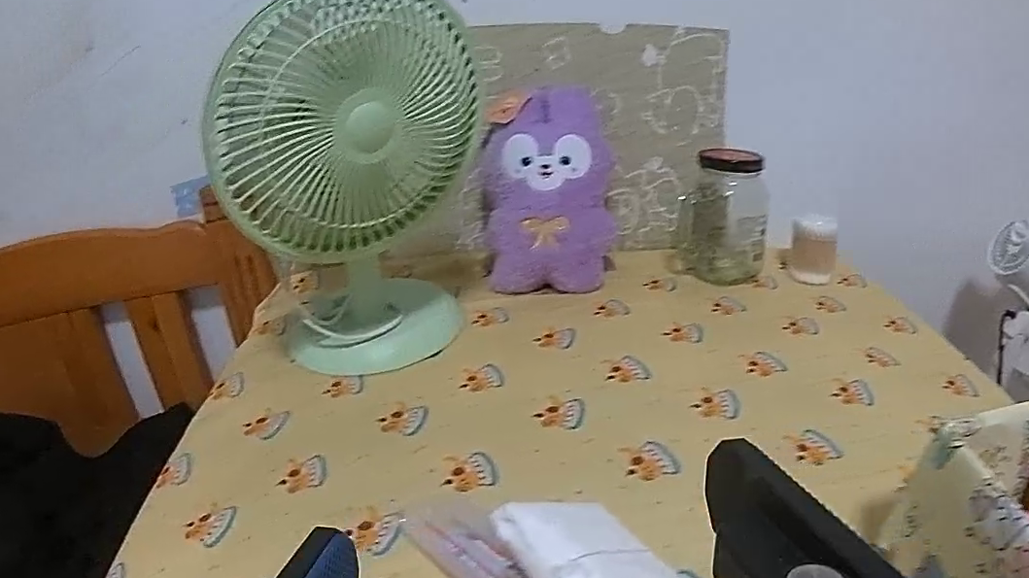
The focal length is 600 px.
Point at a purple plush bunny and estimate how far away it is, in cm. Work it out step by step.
Location: (549, 161)
Opposite edges: (487, 194), (606, 187)
Size in the image = √((606 − 487)² + (194 − 187)²) = 119 px
Physical size ≈ 12.4 cm
Distance from the camera = focal length × physical size / size in the image = 600 × 12.4 / 119 = 62.5 cm
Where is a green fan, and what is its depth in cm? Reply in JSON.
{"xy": [343, 104], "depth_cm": 34.7}
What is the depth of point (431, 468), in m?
0.39
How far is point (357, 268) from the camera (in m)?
0.51
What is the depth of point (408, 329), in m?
0.52
